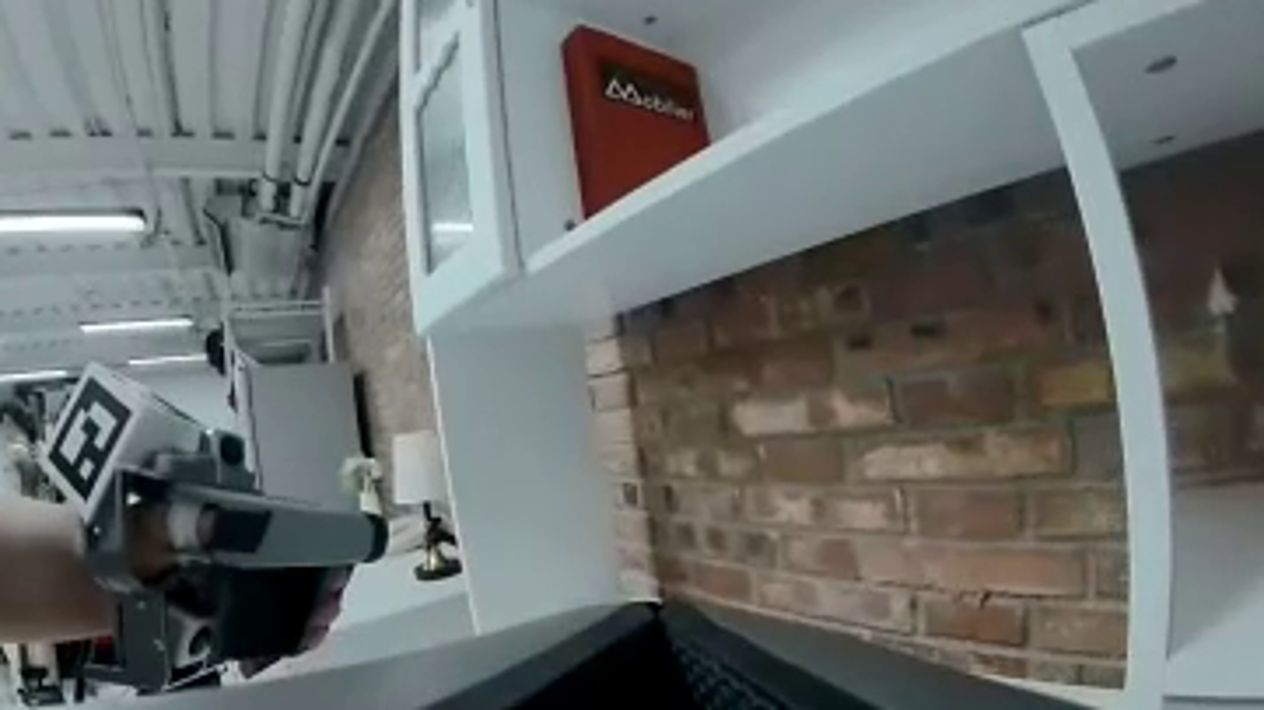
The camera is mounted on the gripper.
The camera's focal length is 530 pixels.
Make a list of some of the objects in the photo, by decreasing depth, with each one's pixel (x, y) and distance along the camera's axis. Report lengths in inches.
1. white table lamp: [418, 463]; 49.6 in
2. red box: [635, 110]; 20.6 in

